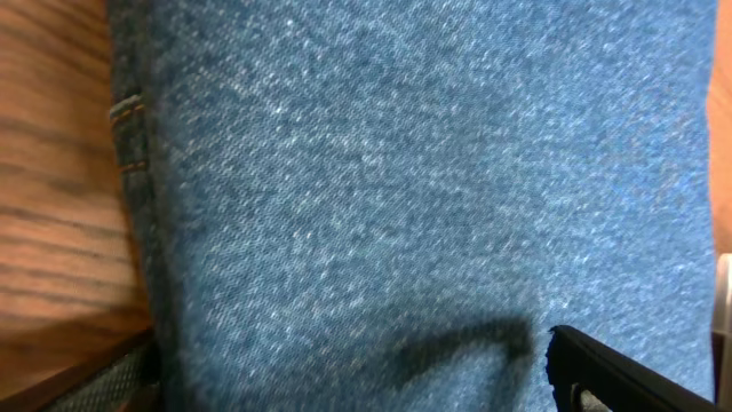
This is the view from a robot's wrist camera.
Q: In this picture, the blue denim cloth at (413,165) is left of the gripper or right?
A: That's right.
